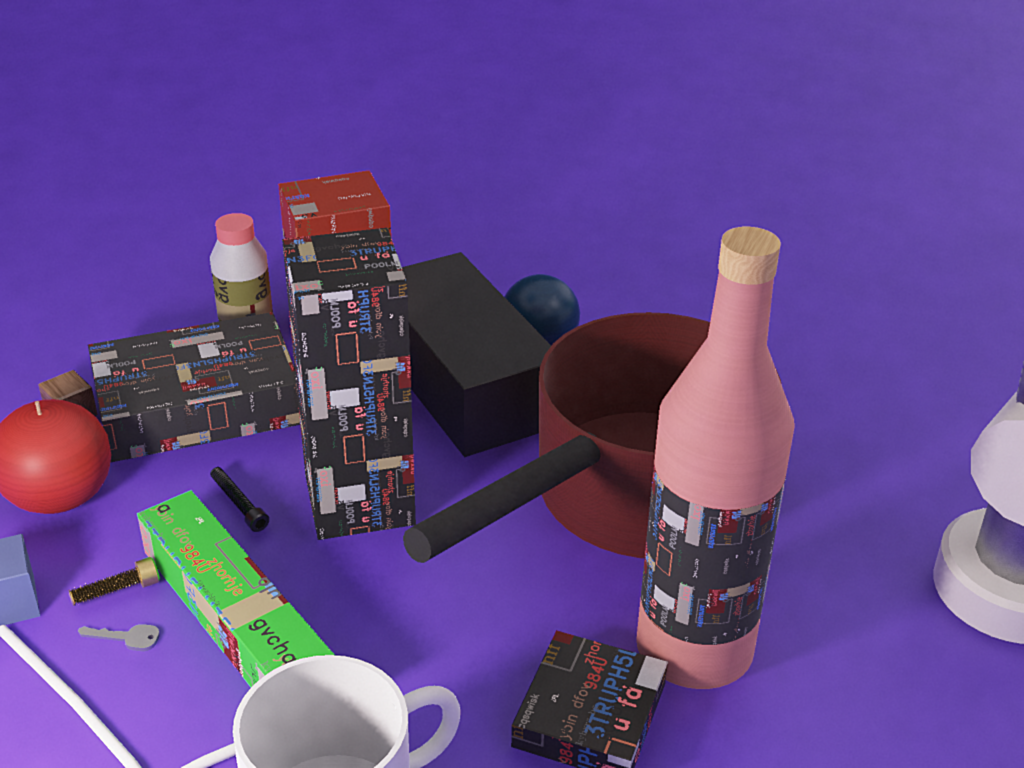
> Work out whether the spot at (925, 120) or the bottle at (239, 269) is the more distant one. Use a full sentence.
Of the two, the spot at (925, 120) and the bottle at (239, 269), the farther is the spot at (925, 120).
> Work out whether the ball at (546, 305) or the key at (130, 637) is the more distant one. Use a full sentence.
Of the two, the ball at (546, 305) and the key at (130, 637), the farther is the ball.
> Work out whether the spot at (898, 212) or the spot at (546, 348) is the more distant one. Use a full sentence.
Of the two, the spot at (898, 212) and the spot at (546, 348), the farther is the spot at (898, 212).
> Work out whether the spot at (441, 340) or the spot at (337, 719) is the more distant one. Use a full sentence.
Of the two, the spot at (441, 340) and the spot at (337, 719), the farther is the spot at (441, 340).
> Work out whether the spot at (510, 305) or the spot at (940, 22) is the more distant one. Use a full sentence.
Of the two, the spot at (510, 305) and the spot at (940, 22), the farther is the spot at (940, 22).
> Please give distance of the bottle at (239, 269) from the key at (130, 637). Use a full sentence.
The bottle at (239, 269) and the key at (130, 637) sit about 0.344 m from each other.
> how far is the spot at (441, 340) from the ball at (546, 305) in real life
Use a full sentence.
The ball at (546, 305) and the spot at (441, 340) are 0.104 m apart.
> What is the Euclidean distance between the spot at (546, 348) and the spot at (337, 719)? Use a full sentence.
The estimated distance from the spot at (337, 719) to the spot at (546, 348) is 0.357 m.
